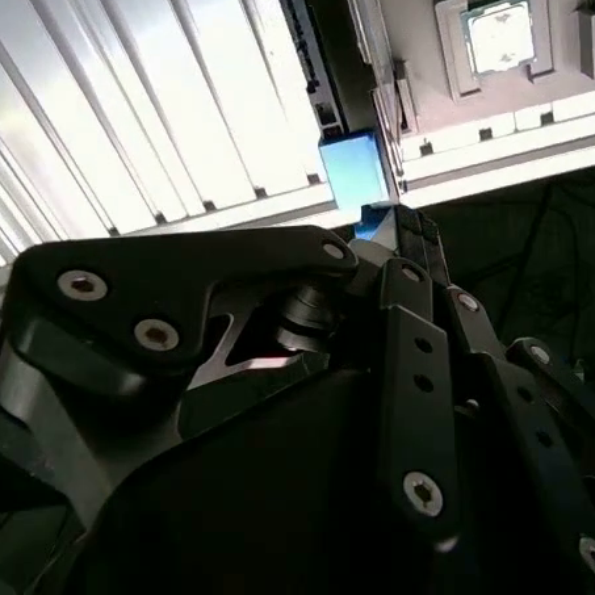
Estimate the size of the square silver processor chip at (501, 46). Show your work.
Physical size ≈ 3.6 cm
Opposite edges: (494, 3), (506, 70)
Size in pixels = √((506 − 494)² + (70 − 3)²) = 68 px
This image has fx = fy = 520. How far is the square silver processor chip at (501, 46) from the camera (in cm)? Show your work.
Depth = focal length × physical size / size in pixels = 520 × 3.6 / 68 = 27.5 cm
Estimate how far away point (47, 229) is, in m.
0.39
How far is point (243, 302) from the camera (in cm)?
9.8
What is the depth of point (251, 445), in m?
0.07
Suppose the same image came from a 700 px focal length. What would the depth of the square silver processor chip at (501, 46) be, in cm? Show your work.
Depth = focal length × physical size / size in pixels = 700 × 3.6 / 68 = 37.1 cm
